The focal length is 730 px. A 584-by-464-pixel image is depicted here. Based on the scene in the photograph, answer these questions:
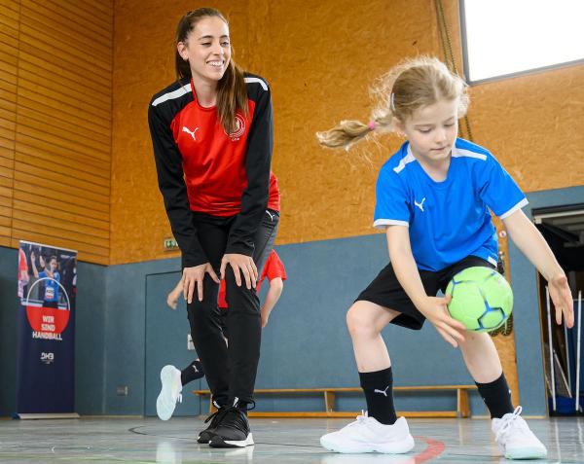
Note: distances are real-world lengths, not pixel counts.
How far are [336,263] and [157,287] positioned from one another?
111 inches

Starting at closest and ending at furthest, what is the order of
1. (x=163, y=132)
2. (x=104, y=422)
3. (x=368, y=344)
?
(x=368, y=344) → (x=163, y=132) → (x=104, y=422)

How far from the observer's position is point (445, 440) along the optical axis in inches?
129

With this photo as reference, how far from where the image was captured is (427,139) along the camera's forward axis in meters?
2.31

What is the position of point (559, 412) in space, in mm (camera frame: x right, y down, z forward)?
(2800, 1897, 7609)

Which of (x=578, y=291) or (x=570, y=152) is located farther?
(x=578, y=291)

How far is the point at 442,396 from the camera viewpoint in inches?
310

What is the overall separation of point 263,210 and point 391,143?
5.93 meters

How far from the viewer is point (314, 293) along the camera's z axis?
877 centimetres

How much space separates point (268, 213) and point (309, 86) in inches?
254

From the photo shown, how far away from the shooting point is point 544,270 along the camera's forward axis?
2258mm

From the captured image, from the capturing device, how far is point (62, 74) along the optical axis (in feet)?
33.7

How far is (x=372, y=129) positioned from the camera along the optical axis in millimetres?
2621

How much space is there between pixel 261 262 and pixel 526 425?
1218mm

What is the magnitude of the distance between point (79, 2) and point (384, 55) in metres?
4.86

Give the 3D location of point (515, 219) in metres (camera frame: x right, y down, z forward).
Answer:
(0.71, -0.04, 2.32)

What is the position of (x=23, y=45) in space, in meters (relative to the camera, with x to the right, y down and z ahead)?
(-3.57, -2.49, 9.66)

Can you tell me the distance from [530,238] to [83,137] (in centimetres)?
914

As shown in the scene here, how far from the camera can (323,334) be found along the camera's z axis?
28.2ft

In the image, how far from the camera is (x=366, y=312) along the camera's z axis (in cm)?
246

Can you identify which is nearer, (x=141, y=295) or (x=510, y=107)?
(x=510, y=107)

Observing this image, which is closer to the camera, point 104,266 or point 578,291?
point 578,291

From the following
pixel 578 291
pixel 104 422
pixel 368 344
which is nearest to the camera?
pixel 368 344
